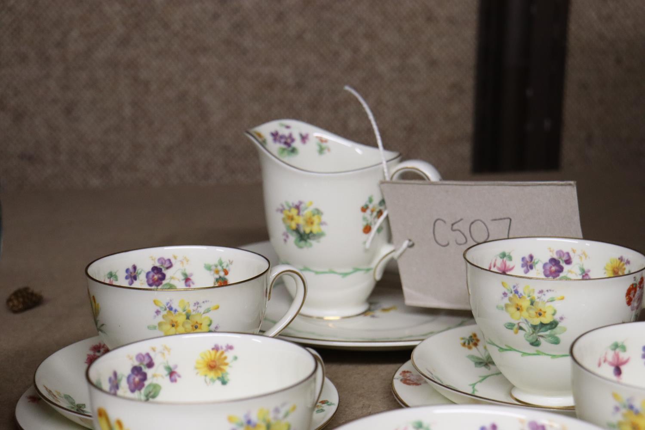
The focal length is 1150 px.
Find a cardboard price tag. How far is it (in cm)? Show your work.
Location: (468, 227)
Edges: (396, 244), (576, 194)
Size in pixels = sqrt((576 - 396)^2 + (244 - 194)^2) = 187 px
Physical size ≈ 10.0 cm
Depth = focal length * physical size / size in pixels = 1150 * 10.0 / 187 = 61.5 cm
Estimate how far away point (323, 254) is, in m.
0.652
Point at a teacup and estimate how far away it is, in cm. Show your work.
Location: (184, 292)
Edges: (89, 296), (305, 288)
Size in pixels = sqrt((305 - 89)^2 + (296 - 288)^2) = 216 px
Physical size ≈ 9.9 cm
Depth = focal length * physical size / size in pixels = 1150 * 9.9 / 216 = 52.7 cm
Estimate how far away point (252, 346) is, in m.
0.482
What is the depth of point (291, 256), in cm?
66.0
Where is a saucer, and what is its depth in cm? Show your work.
Location: (365, 325)
Edges: (266, 307), (471, 323)
Size in pixels = sqrt((471 - 266)^2 + (323 - 307)^2) = 206 px
Physical size ≈ 11.4 cm
Depth = focal length * physical size / size in pixels = 1150 * 11.4 / 206 = 63.6 cm
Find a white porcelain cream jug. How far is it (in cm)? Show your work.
Location: (327, 210)
Edges: (304, 123), (354, 314)
Size in pixels = sqrt((354 - 304)^2 + (314 - 123)^2) = 197 px
Physical size ≈ 11.3 cm
Depth = focal length * physical size / size in pixels = 1150 * 11.3 / 197 = 66.0 cm
